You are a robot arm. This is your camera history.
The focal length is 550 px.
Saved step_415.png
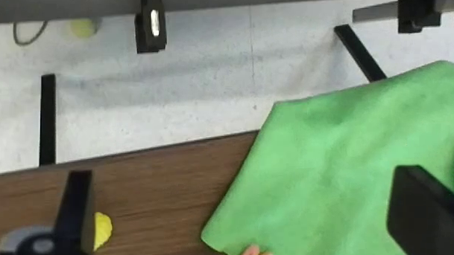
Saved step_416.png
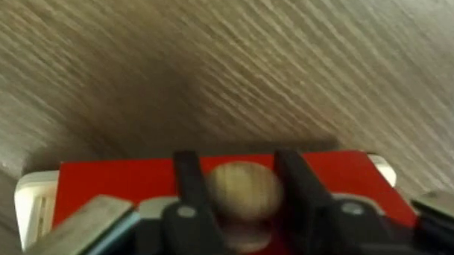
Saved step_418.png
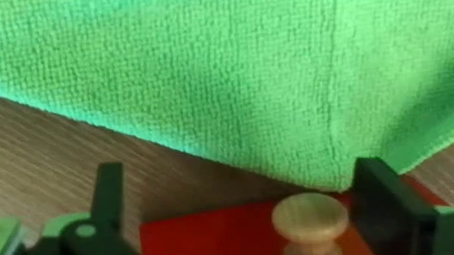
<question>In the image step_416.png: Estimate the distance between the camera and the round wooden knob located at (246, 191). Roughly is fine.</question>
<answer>It's about 15 centimeters away.</answer>
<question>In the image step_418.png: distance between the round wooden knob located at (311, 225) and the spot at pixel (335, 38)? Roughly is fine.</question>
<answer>Roughly 9 centimeters in a straight line.</answer>
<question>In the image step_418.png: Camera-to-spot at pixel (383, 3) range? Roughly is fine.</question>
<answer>Close to 21 centimeters.</answer>
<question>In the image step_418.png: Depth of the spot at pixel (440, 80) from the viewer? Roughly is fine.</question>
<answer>Estimated at 23 centimeters.</answer>
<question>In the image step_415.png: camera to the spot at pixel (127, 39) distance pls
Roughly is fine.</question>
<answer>Its depth is about 124 centimeters.</answer>
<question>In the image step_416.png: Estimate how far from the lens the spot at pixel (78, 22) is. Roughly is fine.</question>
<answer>That's 19 centimeters.</answer>
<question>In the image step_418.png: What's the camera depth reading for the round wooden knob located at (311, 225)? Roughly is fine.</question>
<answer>15 centimeters.</answer>
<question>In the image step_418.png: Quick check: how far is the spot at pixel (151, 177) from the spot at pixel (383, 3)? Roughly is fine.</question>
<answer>Roughly 11 centimeters.</answer>
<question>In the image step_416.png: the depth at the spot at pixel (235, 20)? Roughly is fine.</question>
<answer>Around 20 centimeters.</answer>
